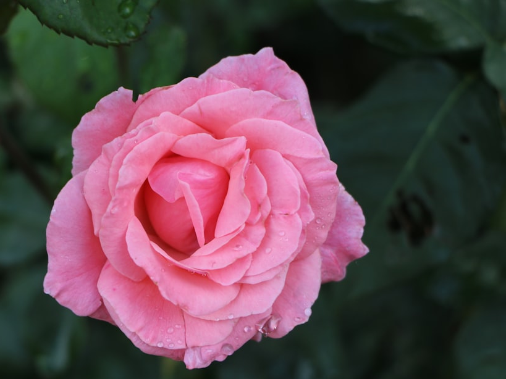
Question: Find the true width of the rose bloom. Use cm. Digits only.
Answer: 8.7

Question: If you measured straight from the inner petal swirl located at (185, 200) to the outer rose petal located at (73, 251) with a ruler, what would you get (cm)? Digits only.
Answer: 3.6

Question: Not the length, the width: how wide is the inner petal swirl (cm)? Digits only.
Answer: 2.7

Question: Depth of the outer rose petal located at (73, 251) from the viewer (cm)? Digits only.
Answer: 25.5

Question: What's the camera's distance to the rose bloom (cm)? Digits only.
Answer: 26.2

